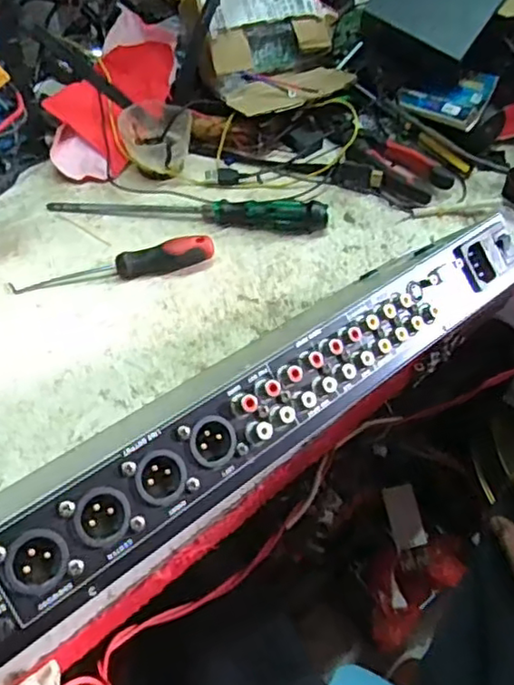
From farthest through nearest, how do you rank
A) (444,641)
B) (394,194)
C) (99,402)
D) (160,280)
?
(444,641) > (394,194) > (160,280) > (99,402)

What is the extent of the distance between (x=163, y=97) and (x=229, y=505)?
1.295 feet

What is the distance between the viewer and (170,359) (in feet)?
1.537

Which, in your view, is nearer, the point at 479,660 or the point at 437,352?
the point at 437,352

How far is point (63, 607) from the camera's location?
231mm

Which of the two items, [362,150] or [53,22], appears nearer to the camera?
[362,150]

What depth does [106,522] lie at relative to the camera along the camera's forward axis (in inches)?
9.60

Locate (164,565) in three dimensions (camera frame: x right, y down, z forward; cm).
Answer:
(-5.6, 13.6, 39.2)

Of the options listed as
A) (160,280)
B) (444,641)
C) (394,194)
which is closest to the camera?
(160,280)

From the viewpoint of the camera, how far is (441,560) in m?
0.857

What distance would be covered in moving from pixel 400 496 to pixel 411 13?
1.904ft

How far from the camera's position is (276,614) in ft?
1.981

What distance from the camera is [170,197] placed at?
22.29 inches

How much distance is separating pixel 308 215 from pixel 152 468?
325 mm

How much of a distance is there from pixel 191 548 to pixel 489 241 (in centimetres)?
26.5

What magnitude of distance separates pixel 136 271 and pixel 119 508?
0.285 meters

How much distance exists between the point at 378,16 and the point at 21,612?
56.5 centimetres

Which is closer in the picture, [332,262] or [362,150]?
[332,262]

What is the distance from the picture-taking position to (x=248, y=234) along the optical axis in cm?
54.3

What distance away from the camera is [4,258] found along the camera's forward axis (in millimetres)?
522

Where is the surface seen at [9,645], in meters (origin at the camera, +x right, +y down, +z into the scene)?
(-0.083, 0.102, 0.219)

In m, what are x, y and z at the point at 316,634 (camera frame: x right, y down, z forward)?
(0.093, 0.454, 0.998)

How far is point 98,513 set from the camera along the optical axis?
24.4 centimetres
